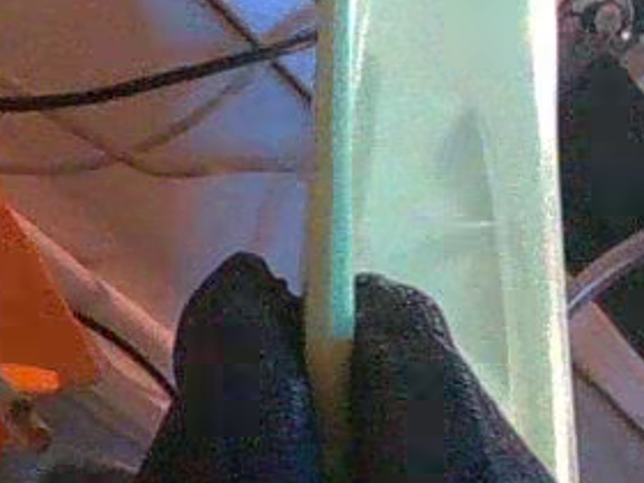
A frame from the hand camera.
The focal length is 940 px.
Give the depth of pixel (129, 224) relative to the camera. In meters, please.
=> That's 0.527 meters.
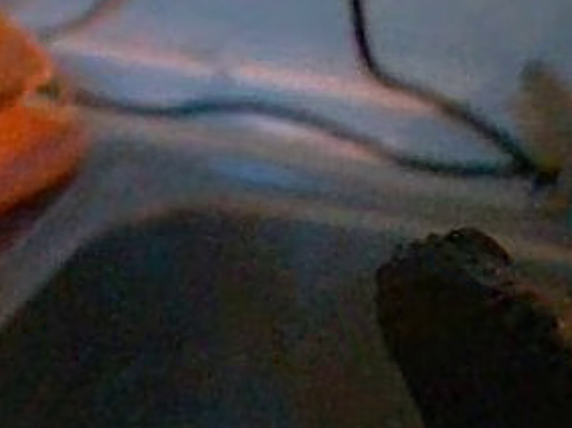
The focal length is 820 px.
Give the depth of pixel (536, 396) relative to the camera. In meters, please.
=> That's 0.079 meters.
